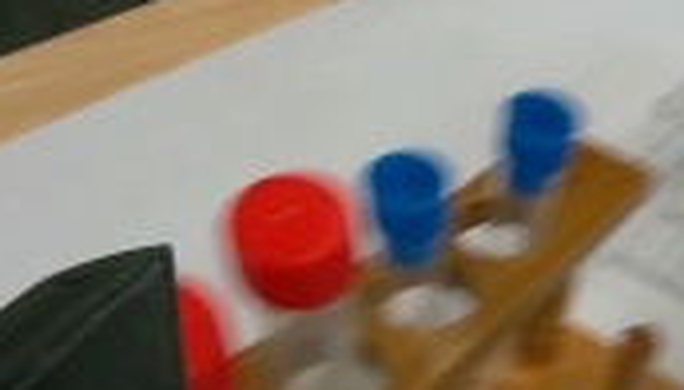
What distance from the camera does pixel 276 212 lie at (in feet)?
0.453

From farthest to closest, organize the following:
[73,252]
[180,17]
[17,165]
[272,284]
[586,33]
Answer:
1. [180,17]
2. [586,33]
3. [17,165]
4. [73,252]
5. [272,284]

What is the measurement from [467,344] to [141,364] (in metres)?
0.108

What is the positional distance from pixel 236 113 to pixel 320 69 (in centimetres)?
5.2

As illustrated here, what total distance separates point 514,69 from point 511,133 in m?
0.263

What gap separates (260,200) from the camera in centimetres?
14.0

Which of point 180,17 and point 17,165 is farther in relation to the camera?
point 180,17

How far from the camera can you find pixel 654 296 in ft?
0.986

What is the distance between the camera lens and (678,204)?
0.333 metres

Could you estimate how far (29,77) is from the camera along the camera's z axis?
46.7cm

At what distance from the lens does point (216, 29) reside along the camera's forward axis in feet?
1.649

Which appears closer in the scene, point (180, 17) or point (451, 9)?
point (451, 9)

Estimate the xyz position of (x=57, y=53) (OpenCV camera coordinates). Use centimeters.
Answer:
(-14.1, -7.1, 48.3)

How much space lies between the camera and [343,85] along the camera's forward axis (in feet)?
1.374

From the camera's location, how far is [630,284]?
12.05 inches

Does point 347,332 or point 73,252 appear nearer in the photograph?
point 347,332

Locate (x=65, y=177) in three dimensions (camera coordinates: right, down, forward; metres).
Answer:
(-0.105, -0.006, 0.367)

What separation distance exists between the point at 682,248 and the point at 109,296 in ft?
0.928

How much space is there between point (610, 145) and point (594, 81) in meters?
0.054

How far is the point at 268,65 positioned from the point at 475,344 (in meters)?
0.277

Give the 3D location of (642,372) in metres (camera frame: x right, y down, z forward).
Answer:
(0.071, 0.042, 0.194)

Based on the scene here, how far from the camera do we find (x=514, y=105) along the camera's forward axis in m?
0.178

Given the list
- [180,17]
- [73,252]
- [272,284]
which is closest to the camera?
[272,284]
